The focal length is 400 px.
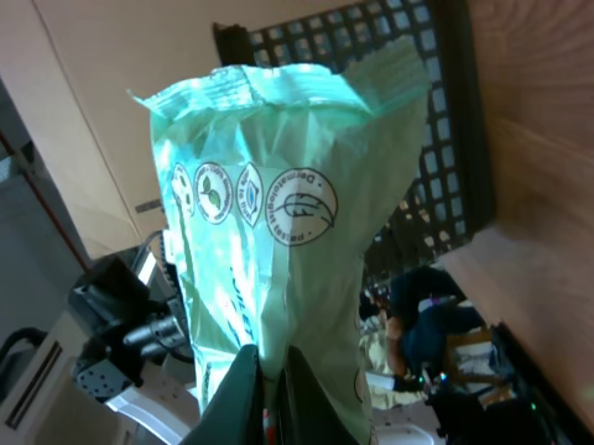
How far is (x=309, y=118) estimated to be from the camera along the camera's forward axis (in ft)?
0.30

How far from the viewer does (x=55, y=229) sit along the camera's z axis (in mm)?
3299

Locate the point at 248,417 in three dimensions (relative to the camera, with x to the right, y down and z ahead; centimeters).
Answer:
(-0.8, 3.2, 6.5)

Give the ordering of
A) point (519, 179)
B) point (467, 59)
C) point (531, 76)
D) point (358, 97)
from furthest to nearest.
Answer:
point (467, 59)
point (519, 179)
point (531, 76)
point (358, 97)

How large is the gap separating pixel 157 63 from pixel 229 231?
1.13 metres

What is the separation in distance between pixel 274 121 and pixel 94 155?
1269 mm

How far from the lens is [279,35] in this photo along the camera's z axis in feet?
1.47

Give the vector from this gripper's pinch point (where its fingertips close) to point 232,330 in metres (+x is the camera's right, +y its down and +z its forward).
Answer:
(-0.010, -0.006, 0.009)

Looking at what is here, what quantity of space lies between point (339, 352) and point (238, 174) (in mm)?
52

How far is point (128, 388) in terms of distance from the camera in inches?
17.76

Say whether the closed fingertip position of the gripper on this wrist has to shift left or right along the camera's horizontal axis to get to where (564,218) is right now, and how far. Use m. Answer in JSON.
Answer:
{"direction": "right", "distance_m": 0.249}

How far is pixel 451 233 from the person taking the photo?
56.8 cm

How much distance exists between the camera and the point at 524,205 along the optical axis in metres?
0.44

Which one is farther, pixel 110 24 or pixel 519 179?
pixel 110 24

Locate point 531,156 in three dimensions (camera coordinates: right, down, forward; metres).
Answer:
(0.226, -0.064, 0.402)

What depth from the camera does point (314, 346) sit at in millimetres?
98

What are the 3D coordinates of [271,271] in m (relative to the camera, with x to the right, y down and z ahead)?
(-0.006, 0.011, 0.091)

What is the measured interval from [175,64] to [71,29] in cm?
29.1

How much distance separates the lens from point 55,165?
47.22 inches

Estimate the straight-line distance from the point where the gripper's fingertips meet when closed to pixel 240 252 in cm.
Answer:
2.8

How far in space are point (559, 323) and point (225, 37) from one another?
47.2cm

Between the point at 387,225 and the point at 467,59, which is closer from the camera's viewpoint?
the point at 467,59

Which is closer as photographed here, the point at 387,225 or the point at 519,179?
the point at 519,179

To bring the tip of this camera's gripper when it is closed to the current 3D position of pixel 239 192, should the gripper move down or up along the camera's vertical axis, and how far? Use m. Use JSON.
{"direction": "up", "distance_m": 0.042}

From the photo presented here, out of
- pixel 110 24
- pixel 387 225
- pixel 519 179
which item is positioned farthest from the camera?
pixel 110 24

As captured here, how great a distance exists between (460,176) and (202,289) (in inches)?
19.59

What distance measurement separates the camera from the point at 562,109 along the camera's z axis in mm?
340
